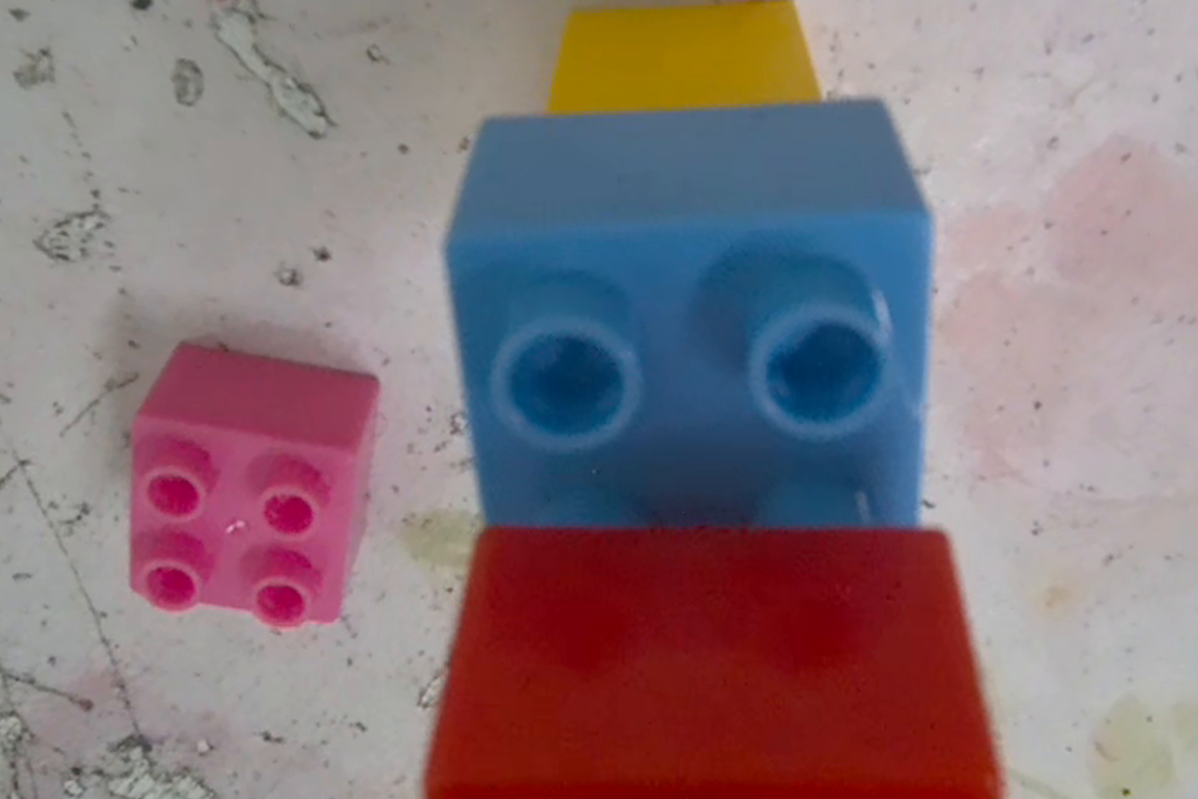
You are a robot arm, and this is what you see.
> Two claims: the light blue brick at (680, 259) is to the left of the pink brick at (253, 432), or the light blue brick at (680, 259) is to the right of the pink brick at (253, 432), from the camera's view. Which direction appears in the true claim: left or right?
right
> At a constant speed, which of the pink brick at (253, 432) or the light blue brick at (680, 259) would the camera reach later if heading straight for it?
the pink brick
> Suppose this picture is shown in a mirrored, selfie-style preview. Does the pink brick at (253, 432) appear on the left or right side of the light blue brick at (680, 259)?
right
